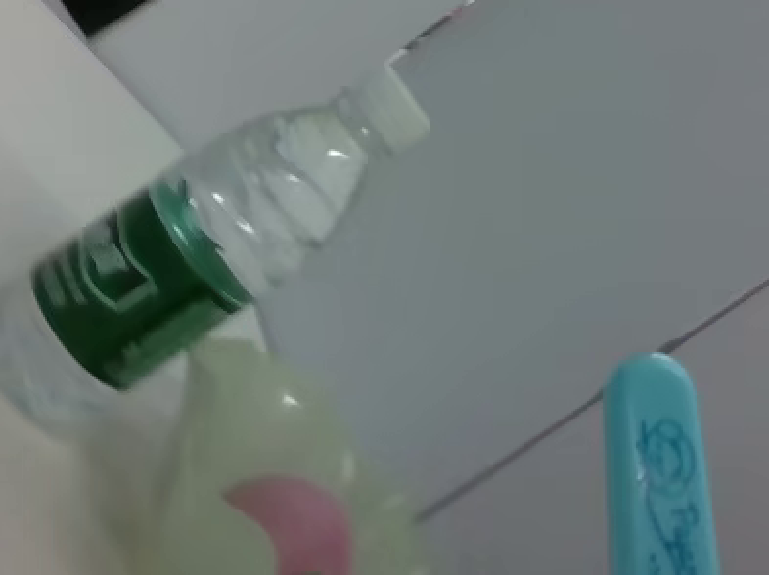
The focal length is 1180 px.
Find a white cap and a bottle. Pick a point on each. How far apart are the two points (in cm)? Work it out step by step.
White cap: at (388, 104), depth ≈ 41.8 cm
Bottle: at (226, 223), depth ≈ 41.4 cm
Gap in the image plane ≈ 7.1 cm
Depth gap = 41.8 - 41.4 = 0.4 cm
Distance = √(gap in the image plane² + depth gap²) = √(7.1² + 0.4²) = 7.1 cm
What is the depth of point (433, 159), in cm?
81.9
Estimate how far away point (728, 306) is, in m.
0.598
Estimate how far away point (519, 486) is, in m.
0.593
